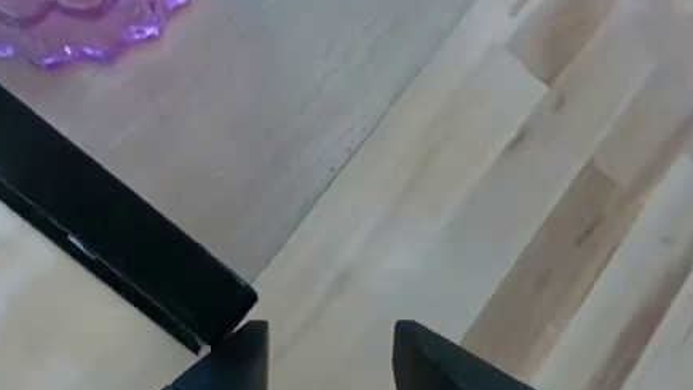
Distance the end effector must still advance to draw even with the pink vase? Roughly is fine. 0.20m.
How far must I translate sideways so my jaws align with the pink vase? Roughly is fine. 0.14m to the left.
